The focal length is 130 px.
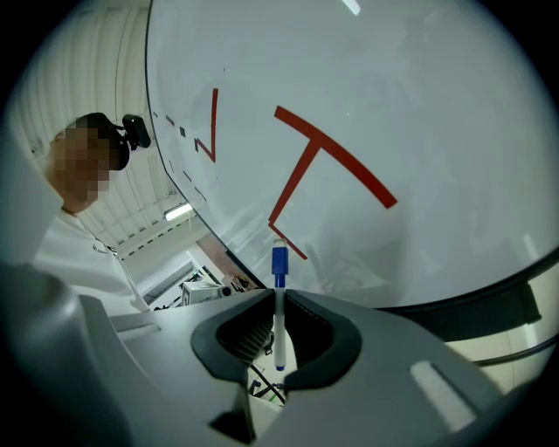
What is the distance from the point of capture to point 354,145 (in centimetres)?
7.8

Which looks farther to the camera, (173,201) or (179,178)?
(173,201)

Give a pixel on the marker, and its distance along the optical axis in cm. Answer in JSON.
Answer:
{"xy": [279, 327], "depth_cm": 10.2}

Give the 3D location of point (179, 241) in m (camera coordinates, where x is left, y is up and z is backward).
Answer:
(2.064, -0.390, -2.314)

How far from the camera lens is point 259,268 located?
1.254 feet

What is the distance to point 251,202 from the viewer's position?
19.9 cm

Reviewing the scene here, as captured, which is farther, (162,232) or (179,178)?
(162,232)

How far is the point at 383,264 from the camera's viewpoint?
0.377 ft

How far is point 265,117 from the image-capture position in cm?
10.5

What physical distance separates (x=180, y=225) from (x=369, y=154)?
127.72 inches

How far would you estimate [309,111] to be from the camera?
0.08m

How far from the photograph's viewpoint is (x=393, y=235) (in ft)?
0.30

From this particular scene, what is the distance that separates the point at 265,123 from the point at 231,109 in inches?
2.12

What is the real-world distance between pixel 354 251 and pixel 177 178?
2.081ft

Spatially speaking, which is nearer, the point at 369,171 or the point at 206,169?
the point at 369,171

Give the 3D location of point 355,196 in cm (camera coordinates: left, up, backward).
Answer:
(-6.2, 2.1, -10.0)

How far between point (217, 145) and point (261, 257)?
0.841 feet

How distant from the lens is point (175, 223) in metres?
2.18
